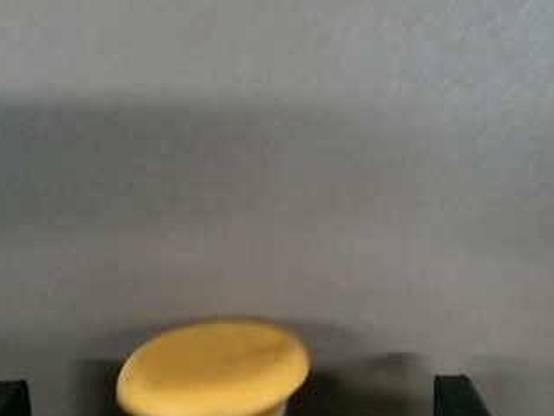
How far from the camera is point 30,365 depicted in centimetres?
16.4

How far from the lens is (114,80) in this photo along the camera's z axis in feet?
0.502

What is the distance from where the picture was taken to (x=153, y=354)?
0.492ft

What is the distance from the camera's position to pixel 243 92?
0.153 metres

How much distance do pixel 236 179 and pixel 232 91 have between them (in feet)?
0.066

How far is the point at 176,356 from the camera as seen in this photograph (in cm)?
14.8

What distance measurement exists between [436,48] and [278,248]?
57 mm

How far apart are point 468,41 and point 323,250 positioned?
57 millimetres

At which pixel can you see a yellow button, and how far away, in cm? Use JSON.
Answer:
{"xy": [211, 397], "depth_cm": 13.5}

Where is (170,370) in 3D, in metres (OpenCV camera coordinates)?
(-0.022, 0.033, 0.143)

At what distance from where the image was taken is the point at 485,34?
14.9 centimetres

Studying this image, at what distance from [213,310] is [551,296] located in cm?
7.7

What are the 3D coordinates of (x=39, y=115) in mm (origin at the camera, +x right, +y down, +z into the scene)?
(-54, -21, 155)

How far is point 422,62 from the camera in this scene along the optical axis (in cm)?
15.0

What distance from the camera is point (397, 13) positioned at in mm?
149
